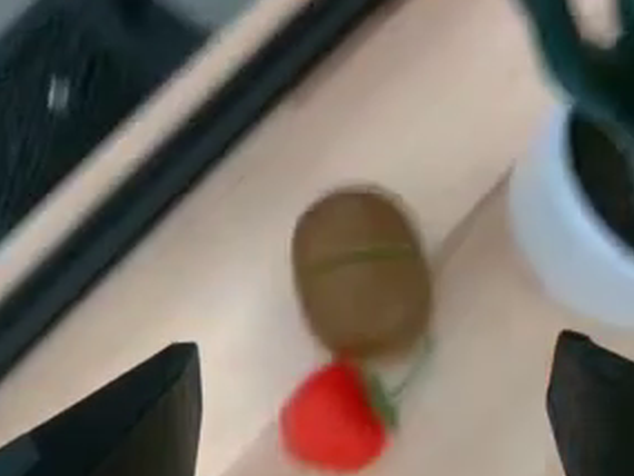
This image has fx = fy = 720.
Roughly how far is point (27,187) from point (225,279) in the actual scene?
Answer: ~36.8cm
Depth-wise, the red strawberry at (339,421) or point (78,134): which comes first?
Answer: The red strawberry at (339,421)
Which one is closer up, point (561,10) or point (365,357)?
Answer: Point (561,10)
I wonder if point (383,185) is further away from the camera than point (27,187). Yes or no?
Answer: No
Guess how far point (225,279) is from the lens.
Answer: ~30.4cm
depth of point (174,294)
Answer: ~30.3cm
